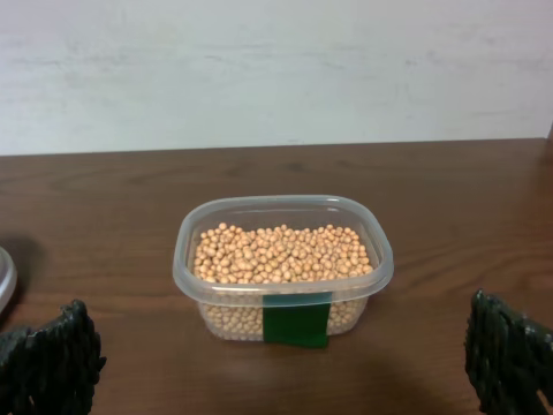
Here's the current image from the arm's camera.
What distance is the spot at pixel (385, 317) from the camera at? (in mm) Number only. 312
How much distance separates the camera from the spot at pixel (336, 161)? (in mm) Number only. 569
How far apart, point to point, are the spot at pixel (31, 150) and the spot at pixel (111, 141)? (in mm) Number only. 125
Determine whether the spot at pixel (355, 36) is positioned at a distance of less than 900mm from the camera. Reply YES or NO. YES
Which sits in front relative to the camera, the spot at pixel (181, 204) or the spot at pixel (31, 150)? spot at pixel (181, 204)
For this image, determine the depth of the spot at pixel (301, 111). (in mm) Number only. 596
